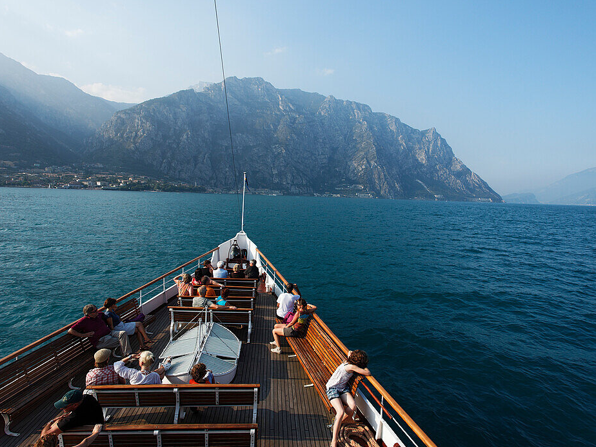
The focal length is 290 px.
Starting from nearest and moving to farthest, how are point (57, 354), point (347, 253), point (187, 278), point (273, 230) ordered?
1. point (57, 354)
2. point (187, 278)
3. point (347, 253)
4. point (273, 230)

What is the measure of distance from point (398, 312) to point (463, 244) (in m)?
27.4

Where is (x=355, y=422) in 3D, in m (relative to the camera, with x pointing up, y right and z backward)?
(-3.50, 1.01, -5.04)

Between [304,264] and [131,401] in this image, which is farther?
[304,264]

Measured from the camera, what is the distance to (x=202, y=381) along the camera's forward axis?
16.3 ft

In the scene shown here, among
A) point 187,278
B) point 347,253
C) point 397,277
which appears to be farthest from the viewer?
point 347,253

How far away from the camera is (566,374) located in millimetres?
10545

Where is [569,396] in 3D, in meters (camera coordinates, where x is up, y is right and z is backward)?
(-5.80, 9.08, -9.36)

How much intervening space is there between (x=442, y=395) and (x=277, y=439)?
269 inches

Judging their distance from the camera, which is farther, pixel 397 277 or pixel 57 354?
pixel 397 277

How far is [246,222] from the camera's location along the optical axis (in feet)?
173

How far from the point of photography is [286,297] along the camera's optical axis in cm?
813

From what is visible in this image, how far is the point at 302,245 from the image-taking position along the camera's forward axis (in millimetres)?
32970

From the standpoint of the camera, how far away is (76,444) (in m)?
3.87

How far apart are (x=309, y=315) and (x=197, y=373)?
3.12 meters

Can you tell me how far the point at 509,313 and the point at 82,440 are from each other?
19.4 meters

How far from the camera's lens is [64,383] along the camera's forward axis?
5.81m

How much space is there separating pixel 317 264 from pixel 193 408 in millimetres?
19718

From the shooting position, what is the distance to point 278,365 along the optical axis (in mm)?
6910

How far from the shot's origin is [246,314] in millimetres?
7925

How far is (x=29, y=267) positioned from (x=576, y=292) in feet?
132

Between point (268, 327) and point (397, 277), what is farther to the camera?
point (397, 277)

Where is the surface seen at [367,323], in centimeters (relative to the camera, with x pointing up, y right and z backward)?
(-487, 338, -1383)
